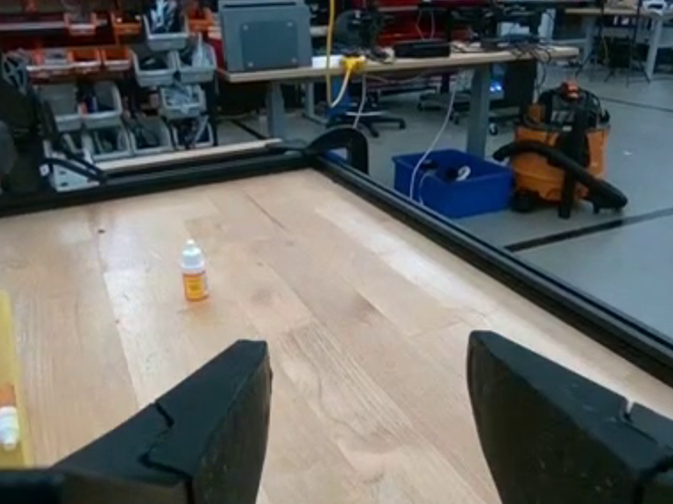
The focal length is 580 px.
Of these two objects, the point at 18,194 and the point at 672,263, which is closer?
the point at 18,194

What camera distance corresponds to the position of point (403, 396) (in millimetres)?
346

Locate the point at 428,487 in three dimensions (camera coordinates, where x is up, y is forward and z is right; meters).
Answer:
(-0.115, 0.282, 0.045)

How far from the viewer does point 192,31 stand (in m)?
2.215

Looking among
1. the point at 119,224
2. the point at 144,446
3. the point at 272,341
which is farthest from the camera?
the point at 119,224

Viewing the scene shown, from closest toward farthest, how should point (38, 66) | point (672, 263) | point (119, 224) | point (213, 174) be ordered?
point (119, 224)
point (213, 174)
point (38, 66)
point (672, 263)

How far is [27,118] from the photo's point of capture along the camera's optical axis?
0.607 m

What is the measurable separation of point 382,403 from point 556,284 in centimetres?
18.8

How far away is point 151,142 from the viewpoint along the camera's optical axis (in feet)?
7.765

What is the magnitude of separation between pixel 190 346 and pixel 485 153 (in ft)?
10.578

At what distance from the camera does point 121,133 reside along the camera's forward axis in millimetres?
2297

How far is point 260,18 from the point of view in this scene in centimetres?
220.0

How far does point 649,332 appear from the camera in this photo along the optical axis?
0.382 metres

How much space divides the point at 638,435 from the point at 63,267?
0.537 metres

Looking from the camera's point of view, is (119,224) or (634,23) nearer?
(119,224)

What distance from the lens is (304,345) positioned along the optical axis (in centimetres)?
39.8

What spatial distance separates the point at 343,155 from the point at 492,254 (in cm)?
37.0

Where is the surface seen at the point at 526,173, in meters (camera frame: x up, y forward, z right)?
(0.382, 2.823, 0.916)

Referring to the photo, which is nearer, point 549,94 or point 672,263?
point 672,263

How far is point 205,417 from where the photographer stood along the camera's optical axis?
6.9 centimetres

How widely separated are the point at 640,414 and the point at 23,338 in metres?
0.433

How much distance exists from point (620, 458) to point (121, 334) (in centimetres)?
39.8

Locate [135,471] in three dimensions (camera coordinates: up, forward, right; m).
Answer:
(-0.022, 0.056, -0.020)
